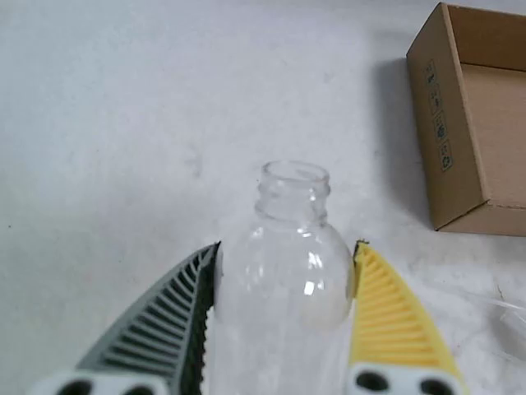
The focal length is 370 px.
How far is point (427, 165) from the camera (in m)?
0.260
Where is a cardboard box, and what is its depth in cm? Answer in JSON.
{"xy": [466, 57], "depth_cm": 31.1}
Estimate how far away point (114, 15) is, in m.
0.302
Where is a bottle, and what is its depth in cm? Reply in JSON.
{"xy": [285, 275], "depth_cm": 11.3}
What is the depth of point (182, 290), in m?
0.108
